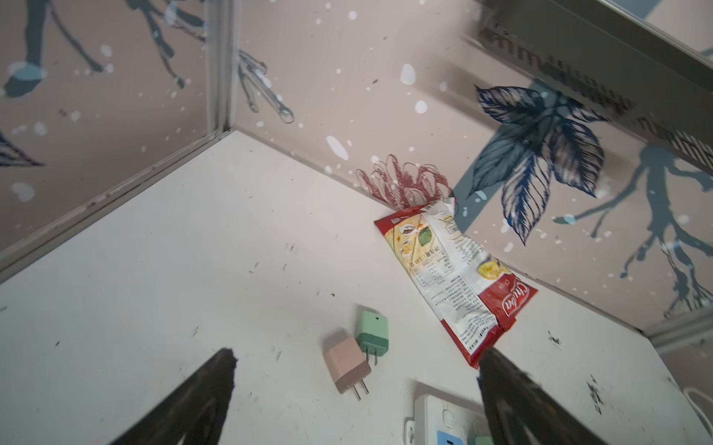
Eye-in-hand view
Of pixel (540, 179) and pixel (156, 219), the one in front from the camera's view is pixel (156, 219).
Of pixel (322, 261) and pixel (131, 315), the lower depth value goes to pixel (131, 315).
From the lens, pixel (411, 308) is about 42.2 cm away.
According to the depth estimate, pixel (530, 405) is 6.7 cm from the camera.
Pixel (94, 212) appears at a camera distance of 37.7 cm.
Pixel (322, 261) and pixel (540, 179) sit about 47.7 cm from each other.
